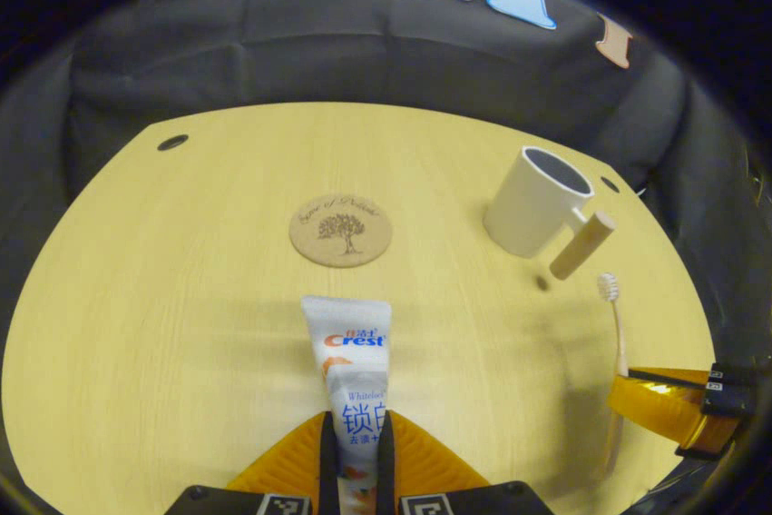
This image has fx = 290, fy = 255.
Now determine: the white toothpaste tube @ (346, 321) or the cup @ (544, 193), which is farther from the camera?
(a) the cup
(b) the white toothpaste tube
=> a
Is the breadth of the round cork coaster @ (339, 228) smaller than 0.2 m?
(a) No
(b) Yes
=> b
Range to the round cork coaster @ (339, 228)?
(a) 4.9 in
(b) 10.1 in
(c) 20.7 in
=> b
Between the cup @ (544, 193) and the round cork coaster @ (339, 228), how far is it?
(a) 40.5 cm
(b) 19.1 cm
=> b
